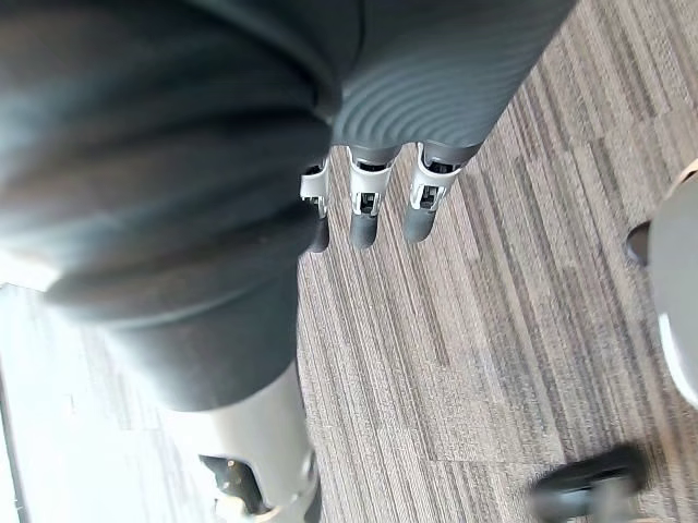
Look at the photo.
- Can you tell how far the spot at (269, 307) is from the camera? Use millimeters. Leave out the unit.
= 65
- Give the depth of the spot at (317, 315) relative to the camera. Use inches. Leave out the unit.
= 30.4
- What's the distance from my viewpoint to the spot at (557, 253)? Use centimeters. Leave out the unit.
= 51.2
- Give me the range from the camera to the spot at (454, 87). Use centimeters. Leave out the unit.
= 8.3
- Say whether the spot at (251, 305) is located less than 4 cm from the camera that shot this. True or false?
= false
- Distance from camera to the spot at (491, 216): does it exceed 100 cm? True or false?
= false
